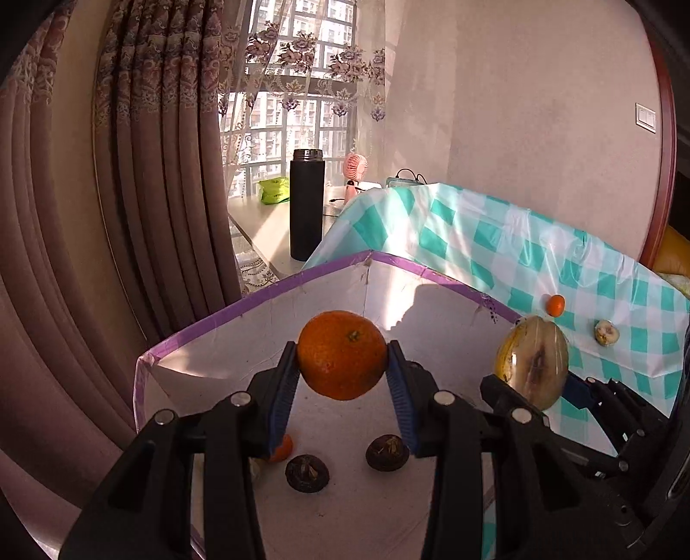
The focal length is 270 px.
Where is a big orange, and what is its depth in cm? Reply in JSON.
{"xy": [342, 354], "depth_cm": 10.5}
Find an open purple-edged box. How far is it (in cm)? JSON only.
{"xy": [259, 297], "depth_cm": 26.1}
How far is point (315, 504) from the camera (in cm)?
17.9
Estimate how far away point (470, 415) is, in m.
0.065
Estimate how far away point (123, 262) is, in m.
0.536
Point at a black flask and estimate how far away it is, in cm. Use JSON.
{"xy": [306, 205], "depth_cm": 47.7}
